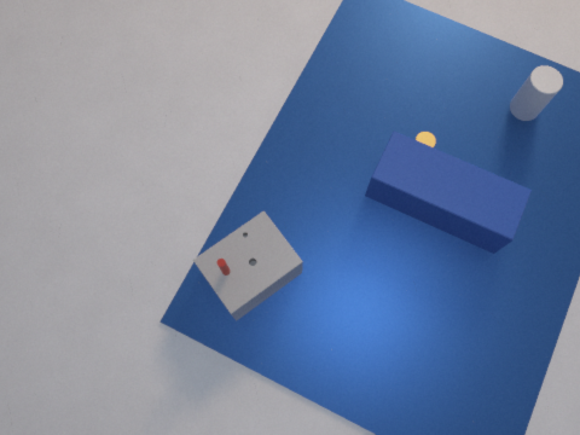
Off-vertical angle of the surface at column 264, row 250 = 90 deg
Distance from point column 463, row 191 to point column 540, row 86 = 0.158 m
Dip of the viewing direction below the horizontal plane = 72 deg
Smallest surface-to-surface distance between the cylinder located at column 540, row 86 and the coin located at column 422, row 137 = 0.104 m
